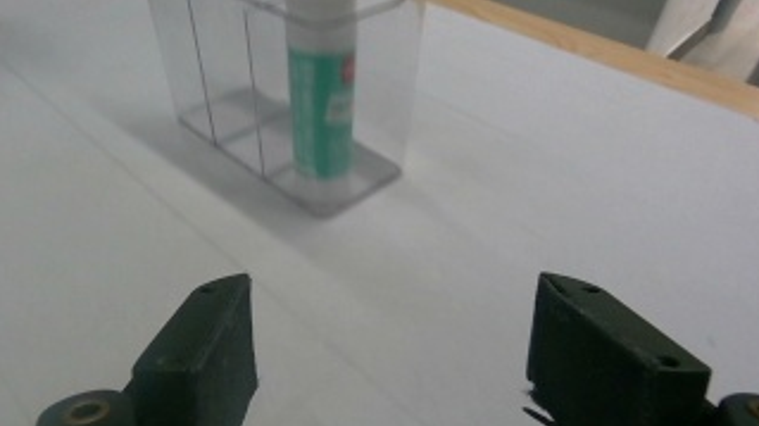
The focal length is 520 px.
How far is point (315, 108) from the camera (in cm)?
20.1
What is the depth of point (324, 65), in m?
0.19
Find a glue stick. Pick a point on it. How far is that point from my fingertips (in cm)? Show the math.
Where the fingertips would meet: pixel (387, 312), depth ≈ 11.2 cm
Glue stick: pixel (320, 24), depth ≈ 17.5 cm
Forward = object depth - fingertip depth = 17.5 - 11.2 = 6.3 cm
Right of the fingertips ≈ -1.8 cm
Down from the fingertips ≈ -9.4 cm
Straight-line distance = √(forward² + right² + down²) = √(6.3² + (-1.8)² + (-9.4)²) = 11.5 cm
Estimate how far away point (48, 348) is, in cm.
18.8
